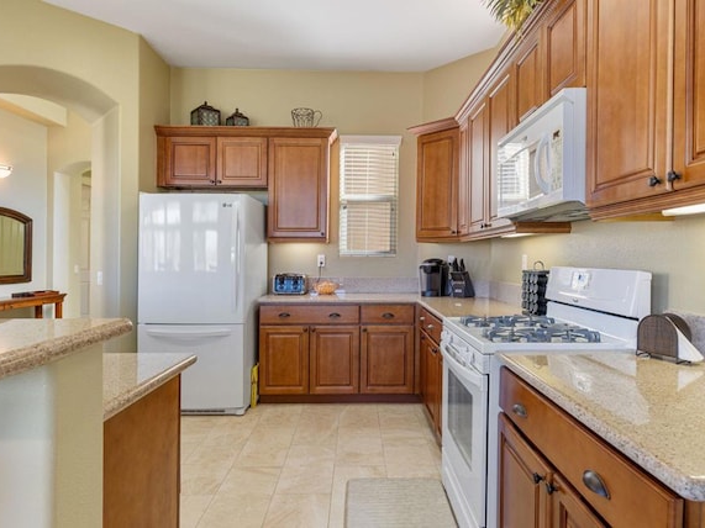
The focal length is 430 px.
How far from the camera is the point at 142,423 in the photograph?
1.27 metres

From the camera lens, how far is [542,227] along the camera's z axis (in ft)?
7.75

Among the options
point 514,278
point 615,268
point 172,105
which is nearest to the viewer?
point 615,268

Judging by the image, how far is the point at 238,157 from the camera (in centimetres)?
389

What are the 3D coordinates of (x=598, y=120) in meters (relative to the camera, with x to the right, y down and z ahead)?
(0.87, -0.51, 1.51)

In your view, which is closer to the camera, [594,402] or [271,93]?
[594,402]

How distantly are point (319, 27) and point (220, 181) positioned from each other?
1.54m

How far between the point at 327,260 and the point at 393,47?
79.1 inches

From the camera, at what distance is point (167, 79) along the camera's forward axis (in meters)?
4.11

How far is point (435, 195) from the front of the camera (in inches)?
143

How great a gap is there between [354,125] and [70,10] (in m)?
2.40

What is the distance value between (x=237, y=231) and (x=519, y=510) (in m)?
2.70

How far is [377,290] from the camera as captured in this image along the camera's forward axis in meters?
4.27

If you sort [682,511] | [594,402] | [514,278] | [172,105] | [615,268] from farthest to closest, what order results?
[172,105] → [514,278] → [615,268] → [594,402] → [682,511]

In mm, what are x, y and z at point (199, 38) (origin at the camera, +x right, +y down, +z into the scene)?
(-1278, -1880, 3615)

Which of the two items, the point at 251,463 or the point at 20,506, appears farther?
the point at 251,463

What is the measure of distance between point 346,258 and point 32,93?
9.54 feet

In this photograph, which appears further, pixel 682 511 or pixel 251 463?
pixel 251 463

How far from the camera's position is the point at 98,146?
3722 millimetres

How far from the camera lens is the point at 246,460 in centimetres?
274

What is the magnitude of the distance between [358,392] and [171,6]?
3313 millimetres

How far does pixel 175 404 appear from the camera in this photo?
1.54m

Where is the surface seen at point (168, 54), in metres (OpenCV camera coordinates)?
(-1.66, -1.89, 3.91)
